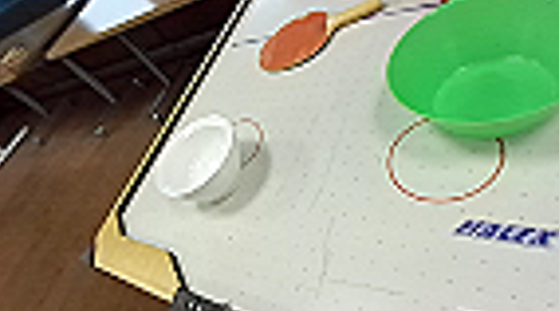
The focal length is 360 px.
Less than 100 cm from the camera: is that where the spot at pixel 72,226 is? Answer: No.
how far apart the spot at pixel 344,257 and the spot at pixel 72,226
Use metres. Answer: 2.440 m.
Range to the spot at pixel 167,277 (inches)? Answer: 19.1 in.
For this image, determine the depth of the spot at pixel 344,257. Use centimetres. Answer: 37.9 cm.
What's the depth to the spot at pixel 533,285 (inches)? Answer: 10.9 in.
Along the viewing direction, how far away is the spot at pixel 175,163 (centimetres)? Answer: 57.2 cm.
